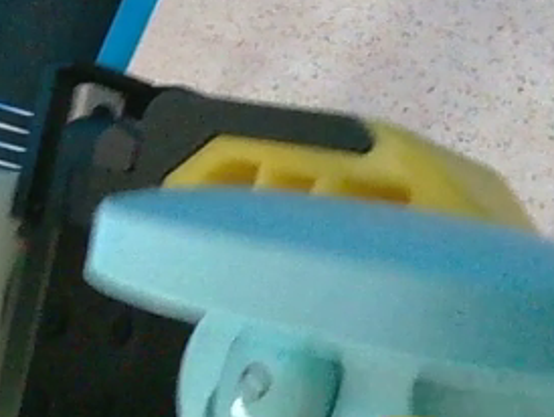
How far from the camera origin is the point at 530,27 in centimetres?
42.4

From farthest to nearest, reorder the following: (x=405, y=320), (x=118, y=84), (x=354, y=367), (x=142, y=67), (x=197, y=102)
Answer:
1. (x=142, y=67)
2. (x=118, y=84)
3. (x=197, y=102)
4. (x=354, y=367)
5. (x=405, y=320)

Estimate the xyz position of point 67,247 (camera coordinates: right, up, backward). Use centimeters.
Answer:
(-3.9, -0.7, -14.3)

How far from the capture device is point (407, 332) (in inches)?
2.60

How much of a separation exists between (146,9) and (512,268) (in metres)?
0.67

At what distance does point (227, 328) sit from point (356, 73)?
0.41 m

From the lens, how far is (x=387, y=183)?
116mm

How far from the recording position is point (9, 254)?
15.2cm

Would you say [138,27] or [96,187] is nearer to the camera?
[96,187]

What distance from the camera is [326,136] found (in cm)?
12.0

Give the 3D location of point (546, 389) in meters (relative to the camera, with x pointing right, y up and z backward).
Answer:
(0.030, -0.020, -0.095)

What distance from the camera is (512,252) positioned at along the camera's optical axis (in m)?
0.08

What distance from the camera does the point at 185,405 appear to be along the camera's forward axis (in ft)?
0.39

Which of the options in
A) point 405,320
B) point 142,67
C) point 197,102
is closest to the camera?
point 405,320

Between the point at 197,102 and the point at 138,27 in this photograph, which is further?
the point at 138,27

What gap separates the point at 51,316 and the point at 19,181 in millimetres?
28

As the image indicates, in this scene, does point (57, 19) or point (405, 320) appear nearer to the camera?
point (405, 320)

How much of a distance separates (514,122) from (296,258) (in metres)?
0.37

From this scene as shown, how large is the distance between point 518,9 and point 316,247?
395mm

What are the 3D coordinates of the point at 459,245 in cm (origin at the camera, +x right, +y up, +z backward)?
(1.8, -0.4, -8.1)

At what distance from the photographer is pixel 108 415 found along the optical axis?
14.2 cm

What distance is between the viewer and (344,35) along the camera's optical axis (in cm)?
51.5
